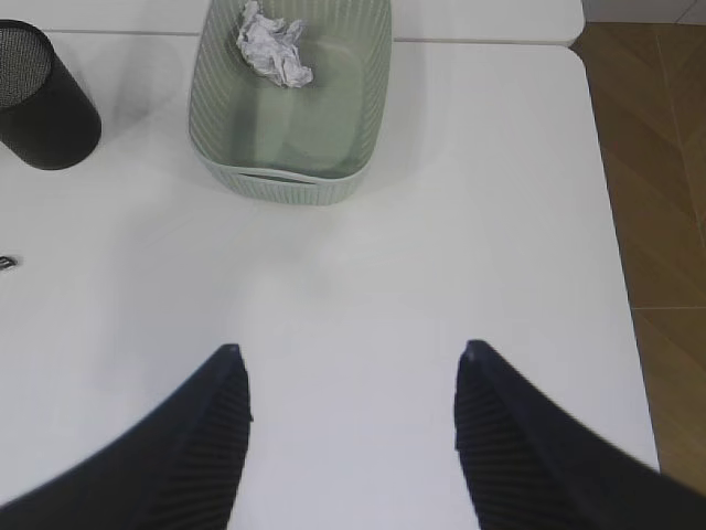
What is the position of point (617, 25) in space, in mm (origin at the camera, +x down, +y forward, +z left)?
(-560, 1403, -673)

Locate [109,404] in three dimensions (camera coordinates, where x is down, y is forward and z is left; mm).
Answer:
(129, 440, 198)

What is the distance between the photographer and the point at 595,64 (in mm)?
1366

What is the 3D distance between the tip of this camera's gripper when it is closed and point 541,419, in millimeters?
48

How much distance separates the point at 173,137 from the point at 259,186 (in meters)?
0.125

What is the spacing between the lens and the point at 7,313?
17.94 inches

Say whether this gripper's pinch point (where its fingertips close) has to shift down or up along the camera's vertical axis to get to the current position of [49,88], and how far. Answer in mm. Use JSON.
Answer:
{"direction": "up", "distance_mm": 143}

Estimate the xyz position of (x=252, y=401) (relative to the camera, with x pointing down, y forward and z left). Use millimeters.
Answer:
(130, 449, 85)

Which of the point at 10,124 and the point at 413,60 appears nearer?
the point at 10,124

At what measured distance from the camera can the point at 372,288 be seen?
48.5 centimetres

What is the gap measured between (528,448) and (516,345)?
423 mm

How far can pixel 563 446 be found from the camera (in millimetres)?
77

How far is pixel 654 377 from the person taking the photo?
1155 mm

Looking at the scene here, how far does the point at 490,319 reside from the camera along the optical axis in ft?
1.587

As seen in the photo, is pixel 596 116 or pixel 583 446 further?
pixel 596 116

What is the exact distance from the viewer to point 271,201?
0.500 metres

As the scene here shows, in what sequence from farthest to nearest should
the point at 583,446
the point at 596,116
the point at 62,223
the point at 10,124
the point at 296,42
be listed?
the point at 596,116, the point at 296,42, the point at 62,223, the point at 10,124, the point at 583,446

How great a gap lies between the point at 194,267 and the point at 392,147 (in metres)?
0.217

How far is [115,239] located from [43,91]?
0.437ft

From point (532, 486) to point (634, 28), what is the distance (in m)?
1.610

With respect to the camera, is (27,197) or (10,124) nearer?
(10,124)

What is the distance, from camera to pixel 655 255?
123.3cm

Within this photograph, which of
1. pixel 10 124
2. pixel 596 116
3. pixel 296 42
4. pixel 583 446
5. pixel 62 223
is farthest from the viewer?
pixel 596 116

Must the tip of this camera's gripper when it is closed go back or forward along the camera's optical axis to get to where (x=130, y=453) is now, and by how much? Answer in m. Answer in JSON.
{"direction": "back", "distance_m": 0.045}

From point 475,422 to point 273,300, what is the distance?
1.262ft

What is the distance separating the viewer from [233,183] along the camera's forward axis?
462mm

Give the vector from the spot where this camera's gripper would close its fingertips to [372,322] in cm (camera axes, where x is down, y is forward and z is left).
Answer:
(4.4, 35.5, -1.6)
